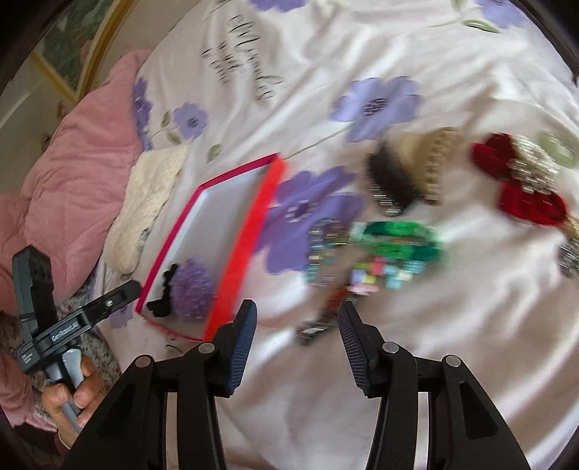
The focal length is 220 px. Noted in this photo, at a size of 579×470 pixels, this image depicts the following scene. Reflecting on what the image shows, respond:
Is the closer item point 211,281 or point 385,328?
point 385,328

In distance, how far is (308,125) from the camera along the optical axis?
35.2 centimetres

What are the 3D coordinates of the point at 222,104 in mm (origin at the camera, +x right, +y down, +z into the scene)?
(-195, -393, 494)

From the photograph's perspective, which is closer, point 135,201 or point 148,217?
point 148,217

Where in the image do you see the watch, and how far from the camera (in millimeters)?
[318, 322], 191 millimeters

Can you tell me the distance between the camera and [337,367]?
0.469ft

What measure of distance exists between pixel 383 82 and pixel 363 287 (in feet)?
1.19

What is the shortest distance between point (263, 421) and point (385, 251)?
17.1cm

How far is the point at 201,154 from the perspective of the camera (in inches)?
21.47

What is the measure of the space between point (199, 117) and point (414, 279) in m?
0.70

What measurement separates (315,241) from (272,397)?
0.527 ft

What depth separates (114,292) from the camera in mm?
155

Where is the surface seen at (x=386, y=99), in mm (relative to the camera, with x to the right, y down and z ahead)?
(151, -242, 282)

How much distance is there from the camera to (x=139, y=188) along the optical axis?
1.999 ft

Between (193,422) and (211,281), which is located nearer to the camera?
(193,422)

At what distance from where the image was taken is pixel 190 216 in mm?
412

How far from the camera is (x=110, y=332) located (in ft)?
1.30

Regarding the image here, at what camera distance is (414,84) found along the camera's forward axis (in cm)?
25.1
